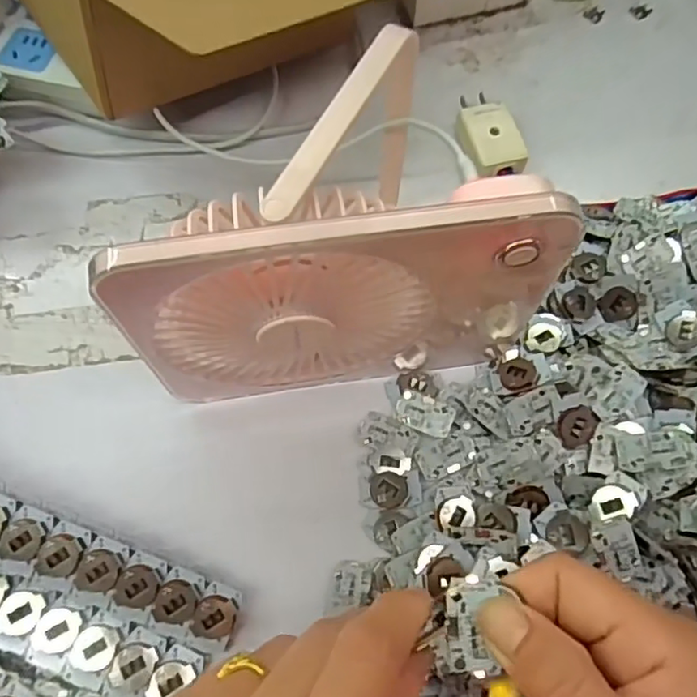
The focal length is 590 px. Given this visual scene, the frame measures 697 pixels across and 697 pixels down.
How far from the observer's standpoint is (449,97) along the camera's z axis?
40.0cm

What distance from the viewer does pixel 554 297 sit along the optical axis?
1.078 feet

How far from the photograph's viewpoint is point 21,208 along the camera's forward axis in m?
0.365

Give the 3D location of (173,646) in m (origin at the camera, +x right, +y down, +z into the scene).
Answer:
(-0.077, 0.131, 0.262)

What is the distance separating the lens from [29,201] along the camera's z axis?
0.366 meters

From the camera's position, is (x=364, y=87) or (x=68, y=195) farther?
(x=68, y=195)

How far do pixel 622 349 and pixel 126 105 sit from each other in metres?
0.307

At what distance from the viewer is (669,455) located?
0.271 meters

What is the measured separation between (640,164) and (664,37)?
0.118 meters

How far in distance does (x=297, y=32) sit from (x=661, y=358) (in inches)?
11.58

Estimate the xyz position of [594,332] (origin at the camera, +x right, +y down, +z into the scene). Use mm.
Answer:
(134, -9, 323)

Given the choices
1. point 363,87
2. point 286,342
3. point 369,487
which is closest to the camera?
point 363,87

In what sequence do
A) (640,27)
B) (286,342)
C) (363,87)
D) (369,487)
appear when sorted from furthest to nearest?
1. (640,27)
2. (369,487)
3. (286,342)
4. (363,87)

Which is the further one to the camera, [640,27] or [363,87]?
[640,27]

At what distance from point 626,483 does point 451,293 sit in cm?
12.6

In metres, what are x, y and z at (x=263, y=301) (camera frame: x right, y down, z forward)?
(-0.036, -0.020, 0.251)

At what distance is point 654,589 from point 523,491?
2.70 inches

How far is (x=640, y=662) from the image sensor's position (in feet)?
0.591

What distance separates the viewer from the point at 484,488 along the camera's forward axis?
11.47 inches

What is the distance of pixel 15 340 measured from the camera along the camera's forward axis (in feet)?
1.072

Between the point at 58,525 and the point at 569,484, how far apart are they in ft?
0.770

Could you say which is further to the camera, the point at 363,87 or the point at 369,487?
the point at 369,487

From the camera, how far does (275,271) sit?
24.4cm
